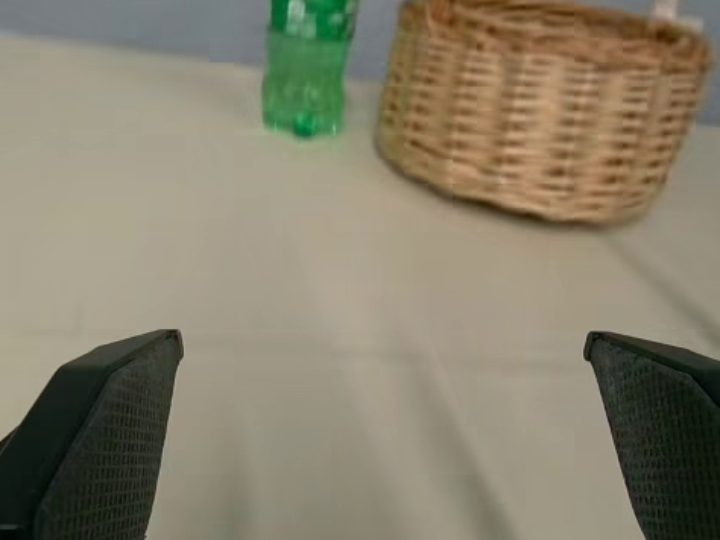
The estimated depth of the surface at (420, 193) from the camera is 388 mm.
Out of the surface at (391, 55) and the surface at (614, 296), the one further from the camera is the surface at (391, 55).
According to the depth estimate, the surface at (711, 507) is 71 mm from the camera.
